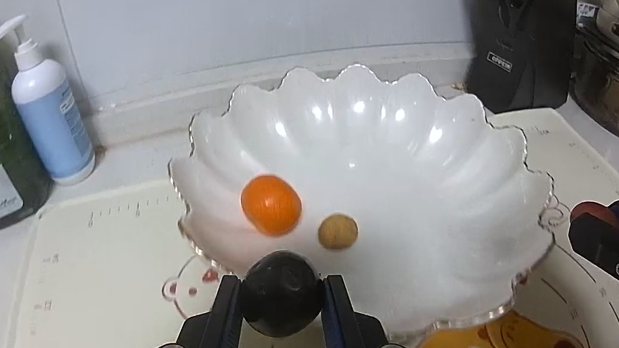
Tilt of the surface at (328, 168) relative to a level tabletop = 7 degrees
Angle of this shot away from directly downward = 50 degrees
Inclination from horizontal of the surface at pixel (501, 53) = 78 degrees
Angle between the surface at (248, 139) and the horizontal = 52 degrees
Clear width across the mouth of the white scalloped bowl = 10.5 inches
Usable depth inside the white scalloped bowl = 2.4 inches
